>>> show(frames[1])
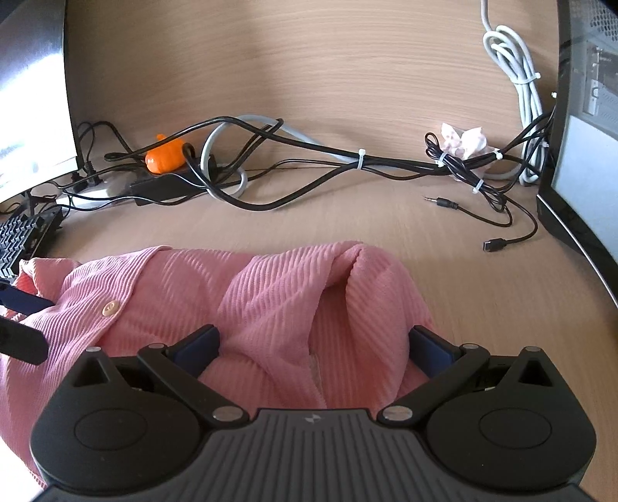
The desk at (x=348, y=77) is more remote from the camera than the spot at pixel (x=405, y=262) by 60mm.
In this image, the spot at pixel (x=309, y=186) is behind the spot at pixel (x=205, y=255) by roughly 117mm.
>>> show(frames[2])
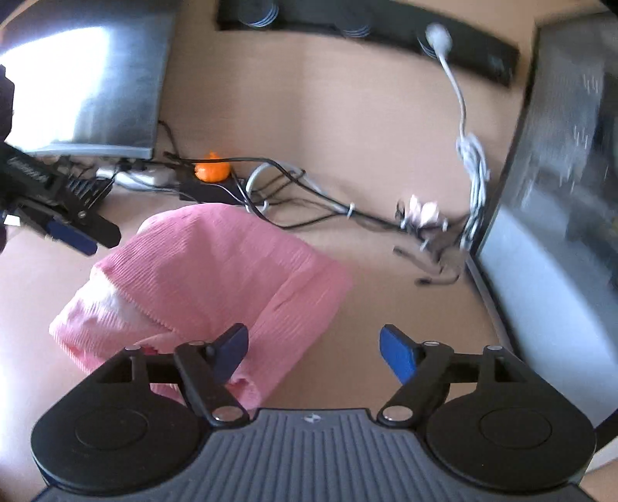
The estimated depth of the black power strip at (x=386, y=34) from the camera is 315mm.
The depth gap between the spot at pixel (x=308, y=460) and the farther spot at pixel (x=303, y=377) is 165mm.
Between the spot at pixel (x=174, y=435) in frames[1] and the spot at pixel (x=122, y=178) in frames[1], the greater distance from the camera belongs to the spot at pixel (x=122, y=178) in frames[1].
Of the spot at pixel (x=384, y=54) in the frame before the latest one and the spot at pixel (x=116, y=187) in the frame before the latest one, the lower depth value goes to the spot at pixel (x=384, y=54) in the frame before the latest one.
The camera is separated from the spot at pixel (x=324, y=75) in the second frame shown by 374mm.
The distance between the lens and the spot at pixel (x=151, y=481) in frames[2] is 31mm.
